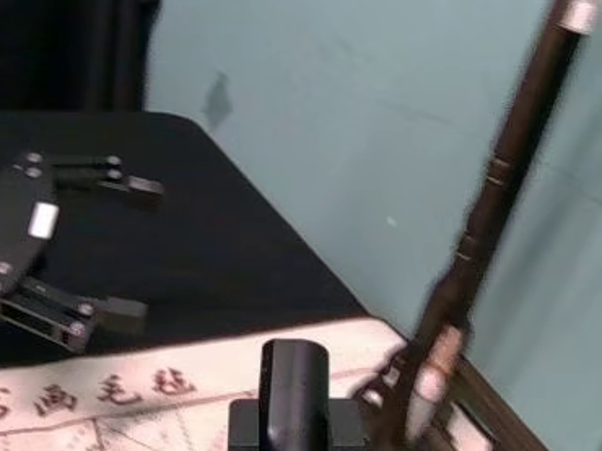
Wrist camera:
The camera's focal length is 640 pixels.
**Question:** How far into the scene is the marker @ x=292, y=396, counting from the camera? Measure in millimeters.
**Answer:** approximately 161 millimeters

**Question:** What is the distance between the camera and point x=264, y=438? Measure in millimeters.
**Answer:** approximately 156 millimeters

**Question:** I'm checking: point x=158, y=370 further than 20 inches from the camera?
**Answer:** no

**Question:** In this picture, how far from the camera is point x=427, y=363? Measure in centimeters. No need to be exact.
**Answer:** approximately 31 centimeters

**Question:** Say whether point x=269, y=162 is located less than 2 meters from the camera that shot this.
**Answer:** yes

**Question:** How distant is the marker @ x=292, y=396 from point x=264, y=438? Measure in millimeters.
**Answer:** approximately 12 millimeters

